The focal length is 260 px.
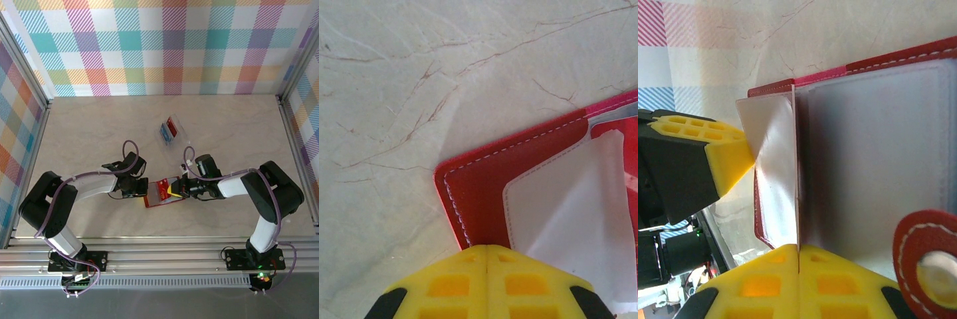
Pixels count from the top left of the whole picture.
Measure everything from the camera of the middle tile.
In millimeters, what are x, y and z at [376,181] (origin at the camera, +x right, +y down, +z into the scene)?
(-30, 7, 78)

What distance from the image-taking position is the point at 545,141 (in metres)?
0.089

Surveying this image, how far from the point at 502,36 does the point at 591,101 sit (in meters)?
0.041

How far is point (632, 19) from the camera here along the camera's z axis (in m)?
0.091

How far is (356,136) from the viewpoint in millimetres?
73

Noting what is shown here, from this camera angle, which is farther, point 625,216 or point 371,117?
point 625,216

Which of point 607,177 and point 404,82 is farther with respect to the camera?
point 607,177

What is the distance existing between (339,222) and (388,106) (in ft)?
0.123

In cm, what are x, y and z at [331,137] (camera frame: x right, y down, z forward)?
(-4.0, -0.6, 7.1)

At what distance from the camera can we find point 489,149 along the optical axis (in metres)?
0.086

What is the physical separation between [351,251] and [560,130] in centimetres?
7.8

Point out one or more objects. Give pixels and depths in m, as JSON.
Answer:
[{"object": "open card holder", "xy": [481, 192], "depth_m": 0.086}]

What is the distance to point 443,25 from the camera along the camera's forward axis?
73mm

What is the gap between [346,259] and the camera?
0.081 meters

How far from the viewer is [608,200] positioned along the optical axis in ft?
0.321

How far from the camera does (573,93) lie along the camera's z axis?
91 millimetres

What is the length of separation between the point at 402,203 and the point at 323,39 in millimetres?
49
